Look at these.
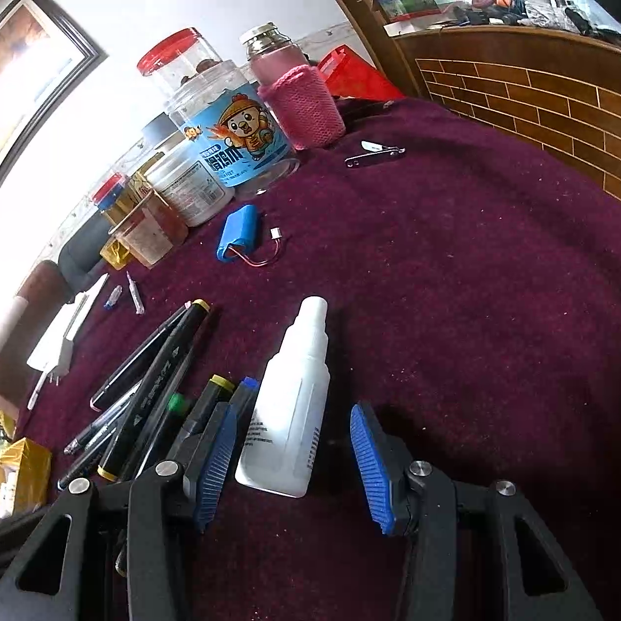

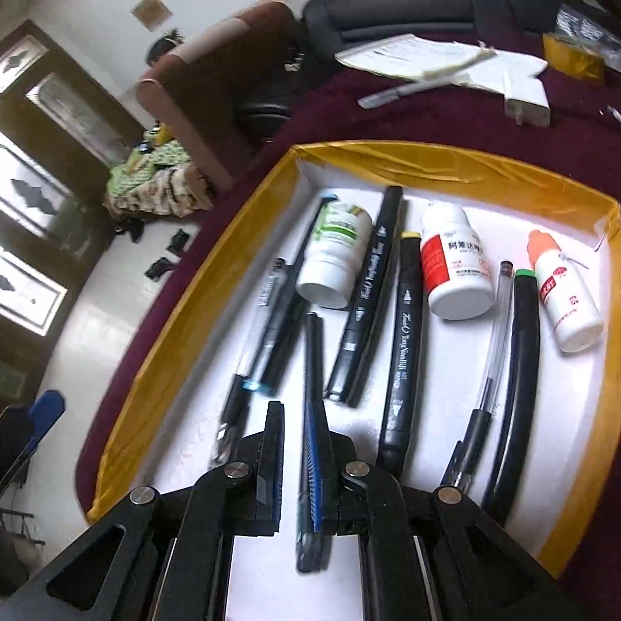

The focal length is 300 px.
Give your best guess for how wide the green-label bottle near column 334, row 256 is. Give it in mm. Around 31 millimeters.
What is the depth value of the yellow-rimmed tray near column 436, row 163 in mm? Around 141 millimeters.
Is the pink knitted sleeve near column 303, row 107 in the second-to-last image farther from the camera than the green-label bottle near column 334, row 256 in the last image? Yes.
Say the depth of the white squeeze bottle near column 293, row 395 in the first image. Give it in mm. Around 122 millimeters.
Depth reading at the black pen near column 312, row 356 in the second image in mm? Around 160 millimeters.
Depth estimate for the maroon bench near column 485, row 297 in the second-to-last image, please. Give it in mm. Around 126 millimeters.
